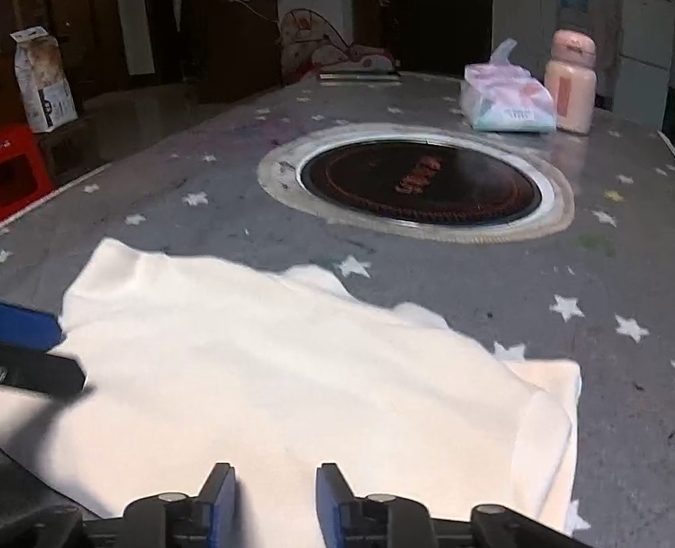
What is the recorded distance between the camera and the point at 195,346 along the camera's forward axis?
9.10 inches

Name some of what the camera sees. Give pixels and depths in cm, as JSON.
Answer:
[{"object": "tissue pack", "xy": [507, 107], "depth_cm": 61.2}, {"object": "pink bottle", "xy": [571, 87], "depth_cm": 63.9}, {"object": "red stool", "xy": [8, 171], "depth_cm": 167.7}, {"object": "round black hob", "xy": [416, 185], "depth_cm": 47.2}]

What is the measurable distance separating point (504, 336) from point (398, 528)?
0.211 m

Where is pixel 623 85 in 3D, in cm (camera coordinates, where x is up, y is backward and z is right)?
(167.0, -353.8, 244.0)

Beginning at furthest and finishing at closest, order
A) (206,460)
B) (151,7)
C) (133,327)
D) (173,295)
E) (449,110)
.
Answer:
(151,7) → (449,110) → (173,295) → (133,327) → (206,460)

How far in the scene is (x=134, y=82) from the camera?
4.526 metres

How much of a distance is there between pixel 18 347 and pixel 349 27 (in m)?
4.442

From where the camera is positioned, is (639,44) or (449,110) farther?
(639,44)

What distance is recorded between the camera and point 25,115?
1873 millimetres

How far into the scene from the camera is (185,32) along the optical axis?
3.655m

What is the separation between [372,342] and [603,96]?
4636mm

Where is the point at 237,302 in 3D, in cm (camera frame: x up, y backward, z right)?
(-1.5, -26.0, -5.2)

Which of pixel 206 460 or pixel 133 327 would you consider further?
pixel 133 327

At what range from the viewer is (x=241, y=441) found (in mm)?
173

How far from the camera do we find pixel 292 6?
12.835 feet

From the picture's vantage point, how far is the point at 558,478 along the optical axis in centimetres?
16.7

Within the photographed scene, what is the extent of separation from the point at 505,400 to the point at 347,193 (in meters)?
0.291

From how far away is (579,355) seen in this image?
26.0cm
